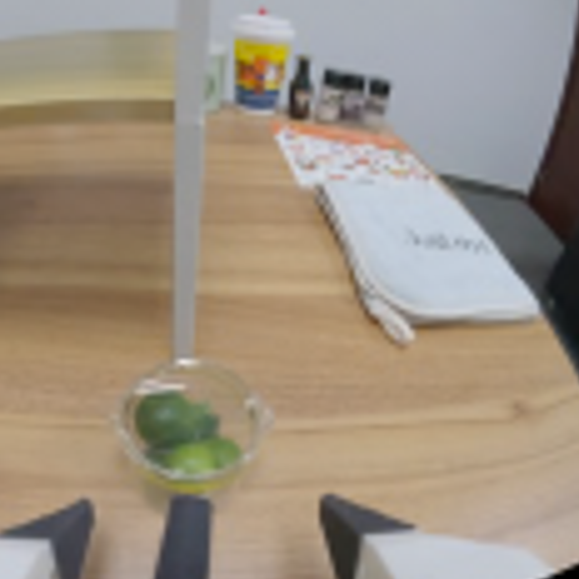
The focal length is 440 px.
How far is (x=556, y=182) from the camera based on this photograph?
2.28m

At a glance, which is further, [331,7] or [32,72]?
[331,7]

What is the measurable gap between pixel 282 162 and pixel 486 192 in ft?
8.02

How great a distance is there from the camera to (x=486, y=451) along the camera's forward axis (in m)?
0.25

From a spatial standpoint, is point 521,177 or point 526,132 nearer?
point 526,132

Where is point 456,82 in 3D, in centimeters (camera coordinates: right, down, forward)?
(95.3, -108.6, 202.6)

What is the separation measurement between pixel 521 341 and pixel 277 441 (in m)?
0.24

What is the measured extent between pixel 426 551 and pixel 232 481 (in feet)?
0.34

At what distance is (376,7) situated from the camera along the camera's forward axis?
170.6cm

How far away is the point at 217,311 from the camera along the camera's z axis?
0.29 m

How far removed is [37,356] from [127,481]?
101mm

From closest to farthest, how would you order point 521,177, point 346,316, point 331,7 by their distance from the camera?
point 346,316 → point 331,7 → point 521,177

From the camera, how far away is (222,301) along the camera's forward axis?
0.988 feet

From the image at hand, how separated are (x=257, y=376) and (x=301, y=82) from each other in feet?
1.56

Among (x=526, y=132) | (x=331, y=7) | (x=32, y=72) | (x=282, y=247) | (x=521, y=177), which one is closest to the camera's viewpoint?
(x=32, y=72)

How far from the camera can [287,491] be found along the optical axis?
207 millimetres

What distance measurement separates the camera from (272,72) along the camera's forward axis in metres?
0.55

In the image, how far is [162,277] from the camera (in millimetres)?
309

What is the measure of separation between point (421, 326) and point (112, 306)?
226 millimetres

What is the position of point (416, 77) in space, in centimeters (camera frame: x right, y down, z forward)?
(70.2, -106.6, 198.3)

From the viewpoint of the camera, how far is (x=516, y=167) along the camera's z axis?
8.058 ft

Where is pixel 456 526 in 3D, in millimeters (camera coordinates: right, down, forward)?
(102, 129, 206)

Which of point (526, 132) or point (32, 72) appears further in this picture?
point (526, 132)
